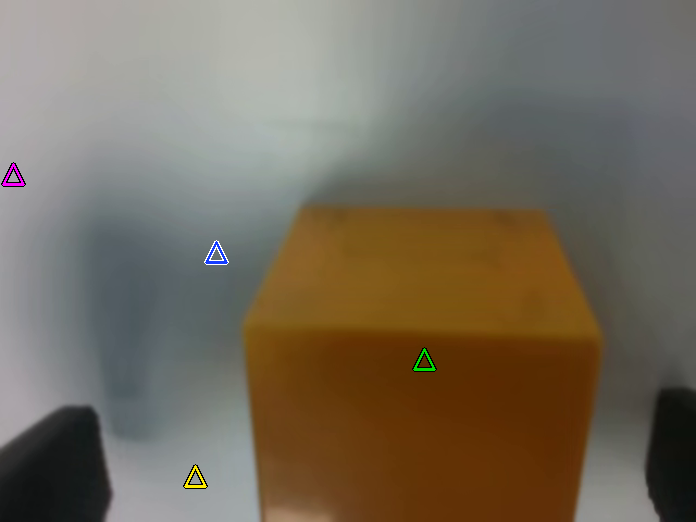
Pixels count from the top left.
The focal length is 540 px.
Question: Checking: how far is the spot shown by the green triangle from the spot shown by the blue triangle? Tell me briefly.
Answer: Approximately 7.0 cm.

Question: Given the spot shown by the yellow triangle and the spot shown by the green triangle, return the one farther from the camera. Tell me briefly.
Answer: It's the spot shown by the yellow triangle.

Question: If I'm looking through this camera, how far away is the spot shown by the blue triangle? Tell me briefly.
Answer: Close to 13.5 cm.

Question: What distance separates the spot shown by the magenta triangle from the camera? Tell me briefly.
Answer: 13.4 cm, roughly.

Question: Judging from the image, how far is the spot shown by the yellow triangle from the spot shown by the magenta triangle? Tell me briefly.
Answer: 9.5 cm or so.

